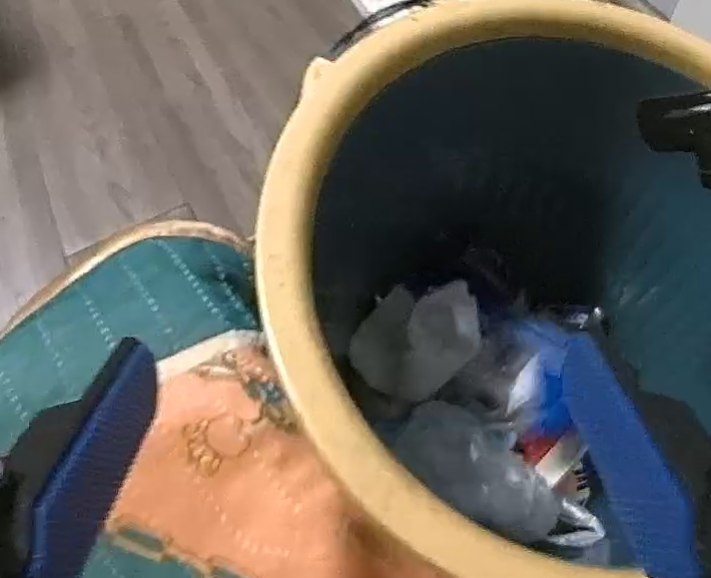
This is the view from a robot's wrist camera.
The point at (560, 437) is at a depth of 33.6 cm.
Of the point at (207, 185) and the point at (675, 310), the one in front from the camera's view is the point at (675, 310).
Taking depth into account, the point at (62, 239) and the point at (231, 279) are 33.0 cm apart.
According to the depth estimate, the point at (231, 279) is 23.4 cm from the camera.
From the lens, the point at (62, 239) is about 49.0 cm away.
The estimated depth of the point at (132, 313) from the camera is 19.7 cm.
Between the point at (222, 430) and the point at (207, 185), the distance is 37.7 cm.
